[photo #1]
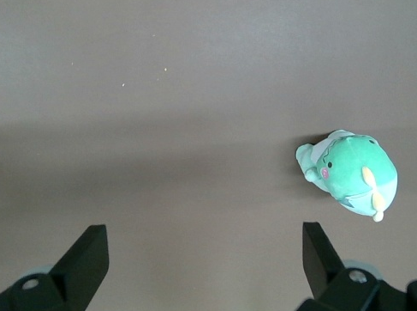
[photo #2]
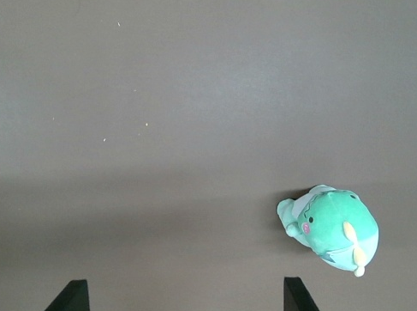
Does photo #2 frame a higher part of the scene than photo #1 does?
Yes
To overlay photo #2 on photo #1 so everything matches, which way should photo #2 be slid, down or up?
Up
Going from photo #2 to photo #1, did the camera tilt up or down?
Down
